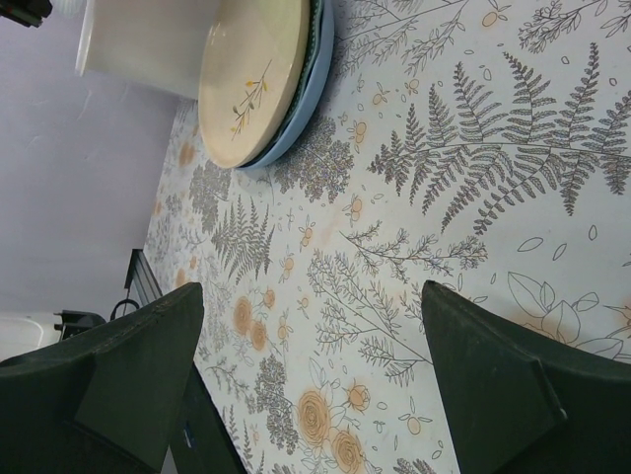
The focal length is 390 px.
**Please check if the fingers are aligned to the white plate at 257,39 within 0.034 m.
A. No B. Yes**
A.

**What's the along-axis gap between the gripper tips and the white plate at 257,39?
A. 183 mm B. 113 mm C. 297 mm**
C.

